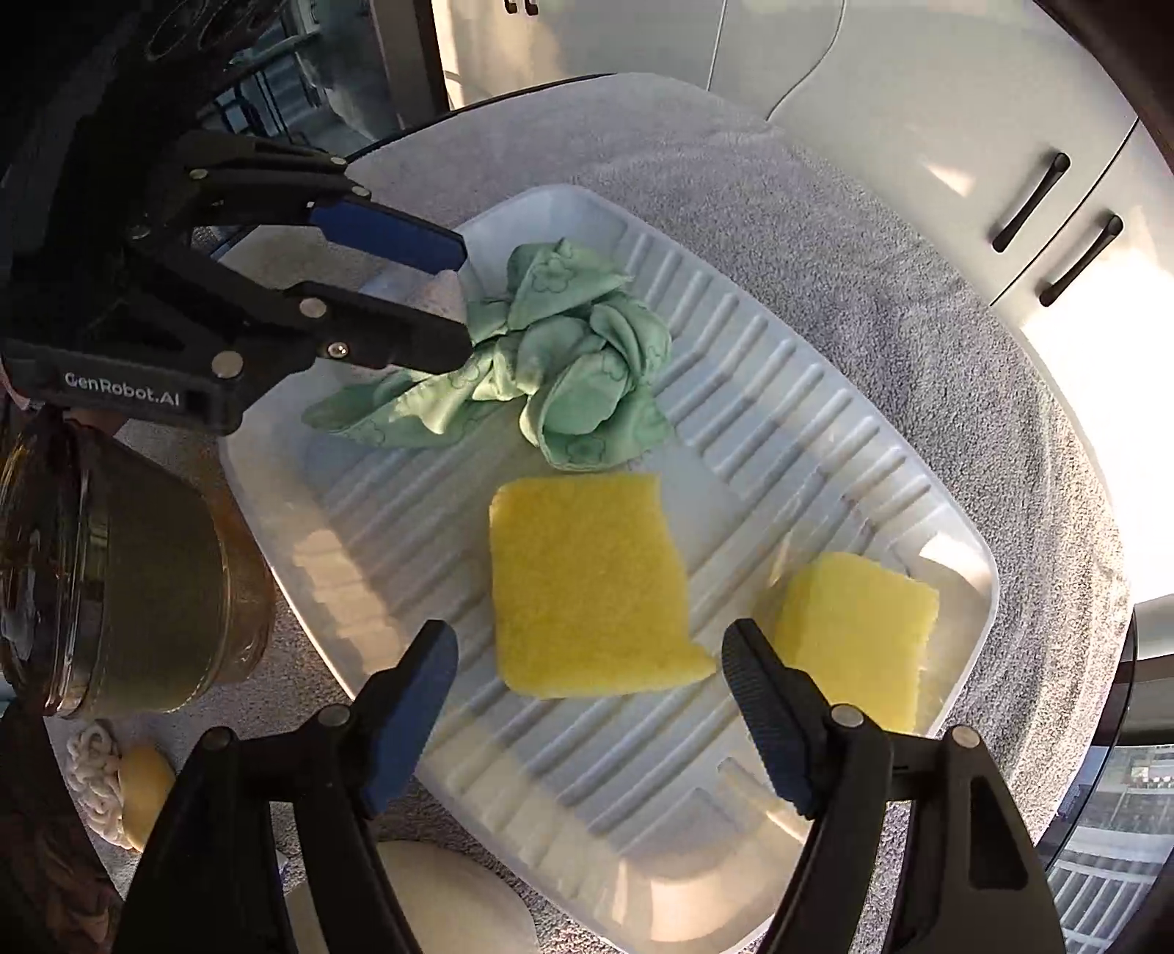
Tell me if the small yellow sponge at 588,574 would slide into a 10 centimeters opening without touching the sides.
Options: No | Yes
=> Yes
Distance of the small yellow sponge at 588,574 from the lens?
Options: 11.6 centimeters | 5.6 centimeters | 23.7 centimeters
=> 11.6 centimeters
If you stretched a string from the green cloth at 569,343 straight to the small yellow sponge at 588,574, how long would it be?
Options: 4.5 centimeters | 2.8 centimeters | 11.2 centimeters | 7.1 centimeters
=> 7.1 centimeters
